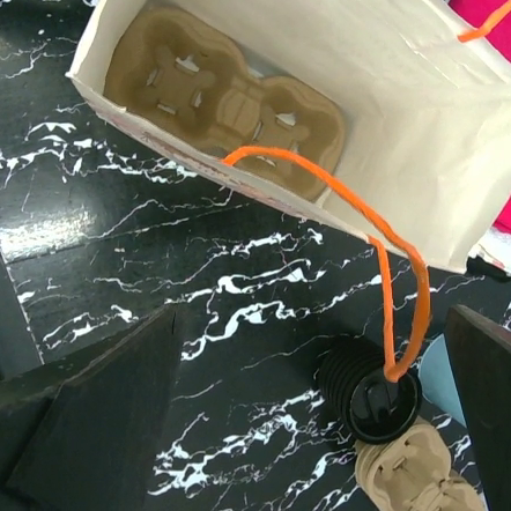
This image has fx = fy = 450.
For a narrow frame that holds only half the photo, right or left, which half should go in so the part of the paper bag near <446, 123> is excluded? left
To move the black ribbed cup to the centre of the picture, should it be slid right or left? left
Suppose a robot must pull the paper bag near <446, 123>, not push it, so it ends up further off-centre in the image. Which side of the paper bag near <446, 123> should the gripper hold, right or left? right
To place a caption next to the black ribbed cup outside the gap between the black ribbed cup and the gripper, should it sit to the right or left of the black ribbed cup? right
